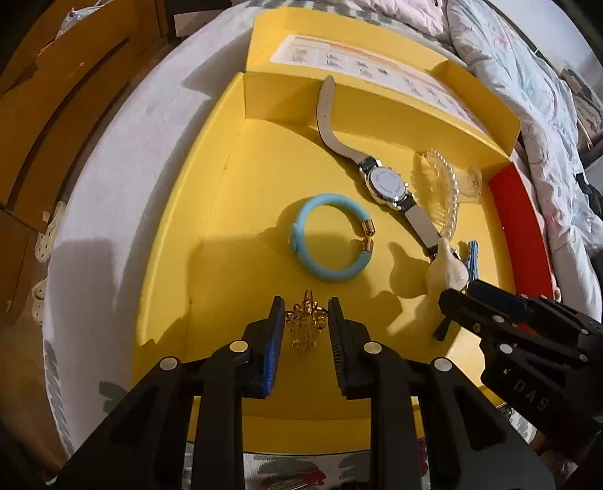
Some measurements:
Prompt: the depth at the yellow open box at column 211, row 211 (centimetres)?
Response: Approximately 16.0 cm.

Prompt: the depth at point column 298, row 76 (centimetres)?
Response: Approximately 15.9 cm.

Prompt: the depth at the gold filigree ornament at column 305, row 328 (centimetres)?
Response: Approximately 12.7 cm.

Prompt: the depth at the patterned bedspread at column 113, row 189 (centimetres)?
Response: Approximately 15.1 cm.

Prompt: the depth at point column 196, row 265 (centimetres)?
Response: Approximately 14.2 cm.

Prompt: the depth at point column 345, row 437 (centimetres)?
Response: Approximately 9.2 cm.

